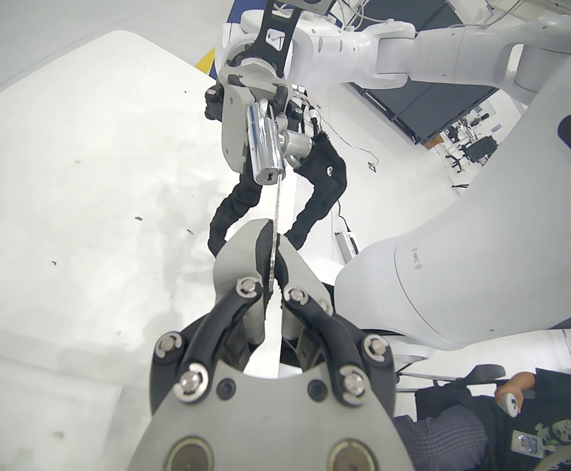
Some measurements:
Q1. What's the distance from my viewpoint to the keyhole @ (270, 177)? Measure in mm. Just the number.
A1. 129

Q2. Can you tell me whether point (357, 107) or point (268, 126) is closer to the camera?
A2. point (268, 126)

Q3. Order the chrome lock @ (265, 142) and point (408, 236) by distance to the camera: which is closest?
A3. chrome lock @ (265, 142)

